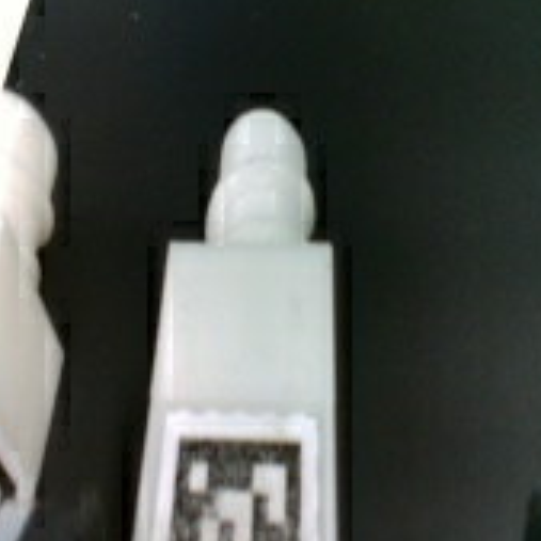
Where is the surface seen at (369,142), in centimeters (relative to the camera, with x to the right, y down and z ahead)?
(2.7, -2.0, 13.9)

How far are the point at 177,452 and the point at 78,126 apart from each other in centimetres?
8.9

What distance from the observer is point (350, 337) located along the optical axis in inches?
4.66

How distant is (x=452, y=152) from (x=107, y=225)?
0.093 m

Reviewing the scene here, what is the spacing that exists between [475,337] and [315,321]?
0.052m

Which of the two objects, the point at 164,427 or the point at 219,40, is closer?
the point at 164,427

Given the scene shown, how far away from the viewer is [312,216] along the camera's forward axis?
0.355 feet

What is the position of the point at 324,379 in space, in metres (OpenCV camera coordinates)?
(0.009, 0.010, 0.081)

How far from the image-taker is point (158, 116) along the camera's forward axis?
5.77 inches

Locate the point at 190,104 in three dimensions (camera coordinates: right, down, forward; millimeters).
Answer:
(-23, -27, 147)

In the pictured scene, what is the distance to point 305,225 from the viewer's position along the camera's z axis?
0.105 metres

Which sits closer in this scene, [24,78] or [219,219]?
[219,219]

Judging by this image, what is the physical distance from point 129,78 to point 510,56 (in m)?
0.113

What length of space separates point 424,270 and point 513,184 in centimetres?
3.0

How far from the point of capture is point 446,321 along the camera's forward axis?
0.118m

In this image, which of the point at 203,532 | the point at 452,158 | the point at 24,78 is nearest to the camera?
the point at 203,532

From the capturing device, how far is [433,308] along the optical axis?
0.393ft

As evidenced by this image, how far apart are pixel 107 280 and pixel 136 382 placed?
2.0 cm

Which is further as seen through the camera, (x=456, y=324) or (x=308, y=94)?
(x=308, y=94)

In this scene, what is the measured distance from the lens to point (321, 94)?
146mm

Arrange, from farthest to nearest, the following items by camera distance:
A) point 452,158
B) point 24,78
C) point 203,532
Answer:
point 24,78 > point 452,158 > point 203,532

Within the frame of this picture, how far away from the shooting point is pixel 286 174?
0.104m

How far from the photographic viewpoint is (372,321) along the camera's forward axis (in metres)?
0.119
